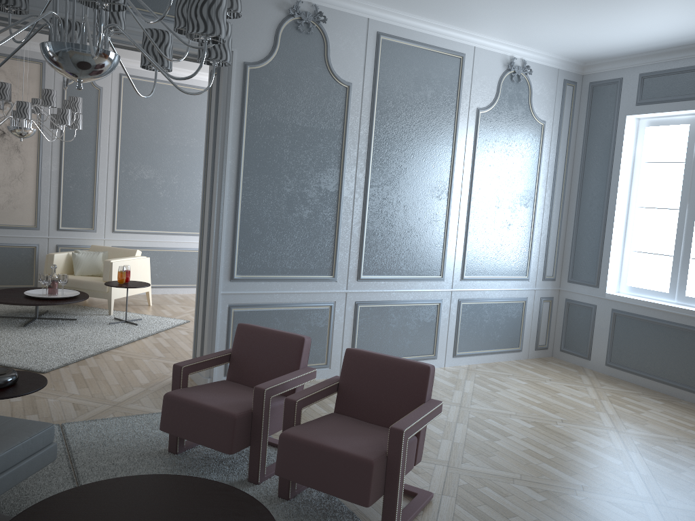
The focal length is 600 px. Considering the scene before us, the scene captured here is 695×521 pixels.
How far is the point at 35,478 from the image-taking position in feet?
8.74

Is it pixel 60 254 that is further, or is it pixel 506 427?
pixel 60 254

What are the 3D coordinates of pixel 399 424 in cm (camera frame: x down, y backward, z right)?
(70, -242, 21)

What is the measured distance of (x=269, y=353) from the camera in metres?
3.16

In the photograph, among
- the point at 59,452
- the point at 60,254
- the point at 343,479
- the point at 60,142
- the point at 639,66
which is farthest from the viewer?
the point at 60,142

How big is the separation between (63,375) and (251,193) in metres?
1.79

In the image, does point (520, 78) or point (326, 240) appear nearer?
point (326, 240)

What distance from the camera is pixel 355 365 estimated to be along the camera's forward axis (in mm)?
2886

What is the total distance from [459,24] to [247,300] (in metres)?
2.62

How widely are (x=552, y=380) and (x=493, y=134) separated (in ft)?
6.90

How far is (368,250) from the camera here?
457 cm

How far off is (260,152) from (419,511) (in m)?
2.45

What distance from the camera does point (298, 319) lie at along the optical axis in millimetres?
4332

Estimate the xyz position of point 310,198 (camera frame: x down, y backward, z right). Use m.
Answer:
(-0.37, -4.27, -0.26)

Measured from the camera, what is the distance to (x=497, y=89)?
505 centimetres

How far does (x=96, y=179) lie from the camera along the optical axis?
22.6 ft

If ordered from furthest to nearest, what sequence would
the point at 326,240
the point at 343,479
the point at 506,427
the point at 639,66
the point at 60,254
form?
the point at 60,254 → the point at 639,66 → the point at 326,240 → the point at 506,427 → the point at 343,479

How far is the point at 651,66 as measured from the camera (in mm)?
4984

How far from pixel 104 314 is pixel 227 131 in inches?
120

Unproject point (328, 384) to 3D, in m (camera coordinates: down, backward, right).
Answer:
(0.64, -2.86, -0.09)

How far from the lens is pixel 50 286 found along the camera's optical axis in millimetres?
5565

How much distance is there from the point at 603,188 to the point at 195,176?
4.70 m

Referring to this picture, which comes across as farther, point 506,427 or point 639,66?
point 639,66
